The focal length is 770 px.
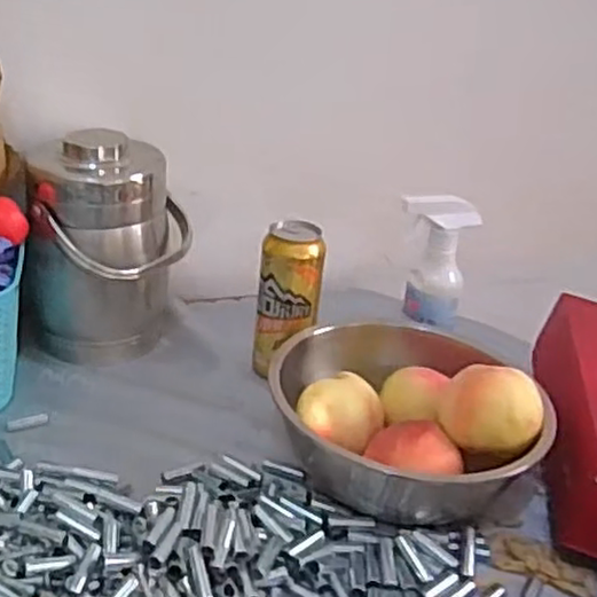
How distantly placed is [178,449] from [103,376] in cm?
14.1

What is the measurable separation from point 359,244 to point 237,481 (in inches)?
18.71

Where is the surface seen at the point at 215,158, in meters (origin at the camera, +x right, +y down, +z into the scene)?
(-0.108, -0.179, 0.977)

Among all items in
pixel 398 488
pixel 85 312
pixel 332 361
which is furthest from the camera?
pixel 85 312

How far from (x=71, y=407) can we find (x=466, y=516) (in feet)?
1.265

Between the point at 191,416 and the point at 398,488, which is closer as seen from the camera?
the point at 398,488

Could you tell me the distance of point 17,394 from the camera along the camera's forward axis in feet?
2.519

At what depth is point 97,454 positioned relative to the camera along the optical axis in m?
0.716

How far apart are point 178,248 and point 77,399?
0.202m

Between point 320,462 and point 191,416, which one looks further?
point 191,416

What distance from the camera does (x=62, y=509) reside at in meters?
0.584

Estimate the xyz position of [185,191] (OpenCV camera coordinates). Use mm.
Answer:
(-144, -134, 953)

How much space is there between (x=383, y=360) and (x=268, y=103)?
41.2cm

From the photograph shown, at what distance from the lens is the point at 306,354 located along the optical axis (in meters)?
0.724

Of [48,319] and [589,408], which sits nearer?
[589,408]

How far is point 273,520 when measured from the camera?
2.058ft

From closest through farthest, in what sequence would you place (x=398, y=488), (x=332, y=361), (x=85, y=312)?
(x=398, y=488)
(x=332, y=361)
(x=85, y=312)

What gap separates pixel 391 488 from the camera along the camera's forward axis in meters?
0.651

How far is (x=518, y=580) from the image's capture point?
0.634 metres

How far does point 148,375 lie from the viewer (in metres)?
0.838

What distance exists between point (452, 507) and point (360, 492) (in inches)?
2.91

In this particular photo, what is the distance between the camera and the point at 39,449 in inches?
27.85

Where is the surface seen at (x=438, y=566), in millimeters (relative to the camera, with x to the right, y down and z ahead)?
(104, 207, 632)
